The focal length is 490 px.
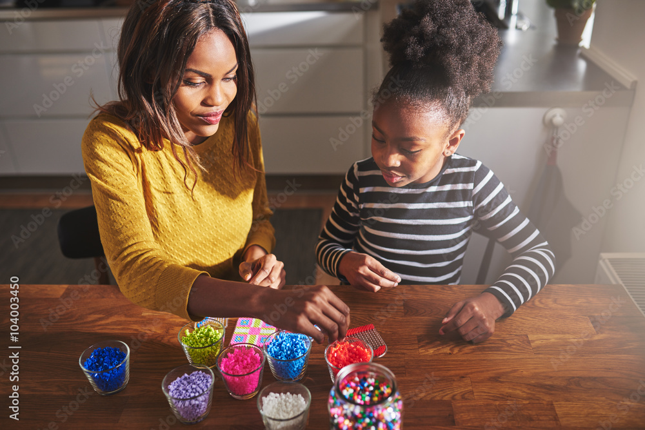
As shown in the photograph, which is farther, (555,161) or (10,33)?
(10,33)

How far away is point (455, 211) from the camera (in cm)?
124

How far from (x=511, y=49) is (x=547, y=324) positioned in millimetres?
1410

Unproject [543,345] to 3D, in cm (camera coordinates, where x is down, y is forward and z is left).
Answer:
(25, 95, -43)

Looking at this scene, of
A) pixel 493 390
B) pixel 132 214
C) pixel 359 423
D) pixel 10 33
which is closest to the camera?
pixel 359 423

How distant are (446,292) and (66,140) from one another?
9.04ft

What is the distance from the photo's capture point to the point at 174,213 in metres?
1.22

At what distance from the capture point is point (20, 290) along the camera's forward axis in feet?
3.76

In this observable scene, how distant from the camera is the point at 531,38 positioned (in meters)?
2.20

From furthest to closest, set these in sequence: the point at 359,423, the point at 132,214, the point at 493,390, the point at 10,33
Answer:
1. the point at 10,33
2. the point at 132,214
3. the point at 493,390
4. the point at 359,423

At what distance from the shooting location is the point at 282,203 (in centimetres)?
308

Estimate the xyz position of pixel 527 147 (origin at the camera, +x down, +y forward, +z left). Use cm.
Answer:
(-23, 171, -72)

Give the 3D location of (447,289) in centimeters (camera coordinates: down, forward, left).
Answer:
(17, 110, -28)

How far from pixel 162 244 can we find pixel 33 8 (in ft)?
7.55

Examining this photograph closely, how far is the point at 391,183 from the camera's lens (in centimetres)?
117

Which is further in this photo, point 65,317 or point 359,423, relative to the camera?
point 65,317

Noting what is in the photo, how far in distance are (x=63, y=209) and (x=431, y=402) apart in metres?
2.84

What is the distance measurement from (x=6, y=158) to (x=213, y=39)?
2.72 m

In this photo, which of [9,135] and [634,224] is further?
[9,135]

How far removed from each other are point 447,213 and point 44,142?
108 inches

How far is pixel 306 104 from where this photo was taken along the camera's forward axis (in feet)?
9.45

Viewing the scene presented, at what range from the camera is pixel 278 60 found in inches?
109

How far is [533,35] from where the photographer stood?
7.32 ft
